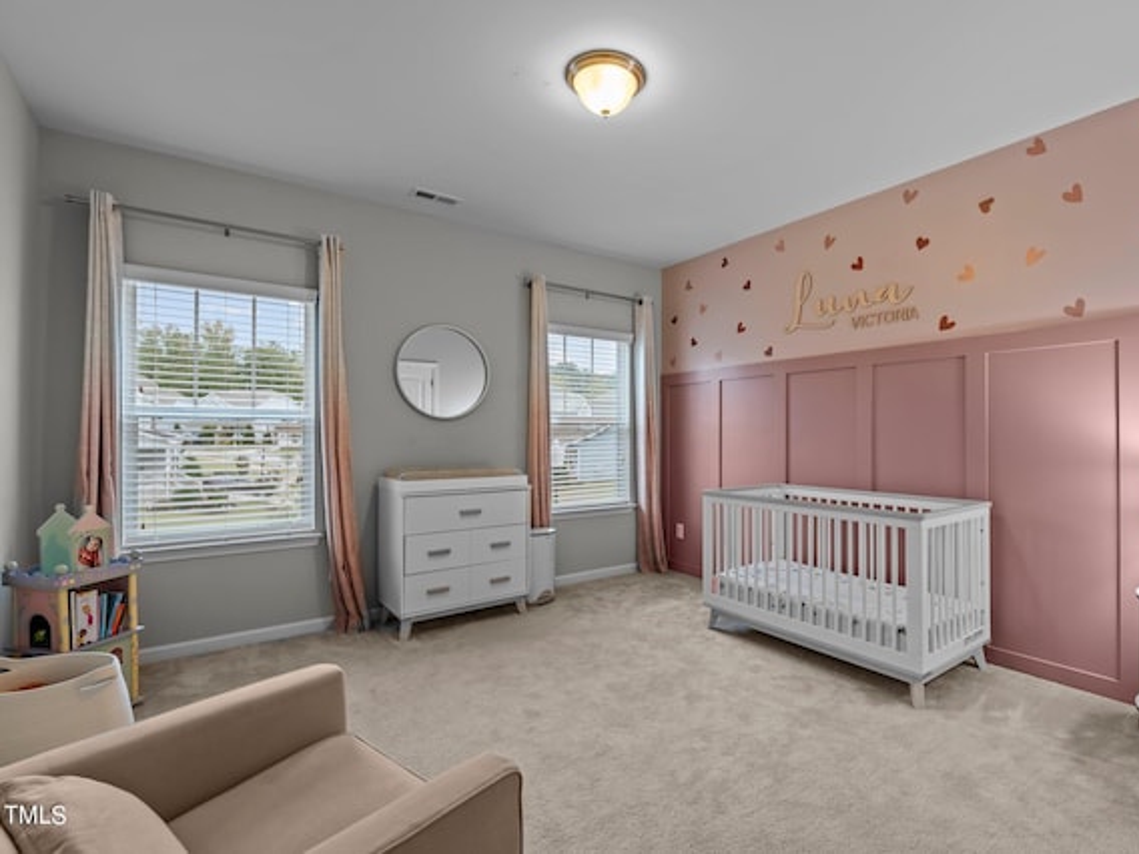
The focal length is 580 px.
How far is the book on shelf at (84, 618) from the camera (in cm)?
233.8
